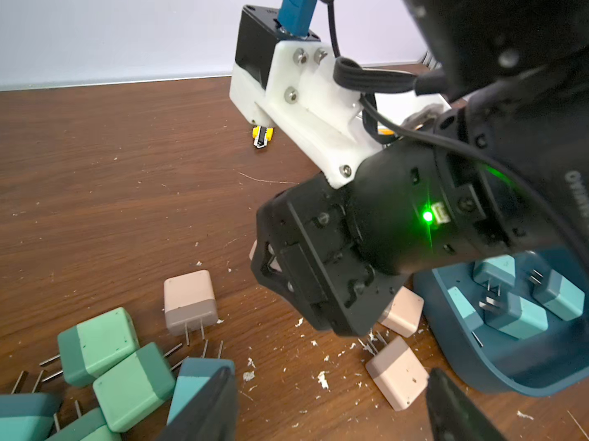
Which way, right or left, should the robot turn its wrist to bring the teal plug at pixel (515, 316) to the middle of the picture?

right

In photo terms, if a rope tied to the teal-blue plug at pixel (556, 292) is pulled rightwards, does the teal-blue plug at pixel (556, 292) move toward the centre or away from the centre?

away from the centre

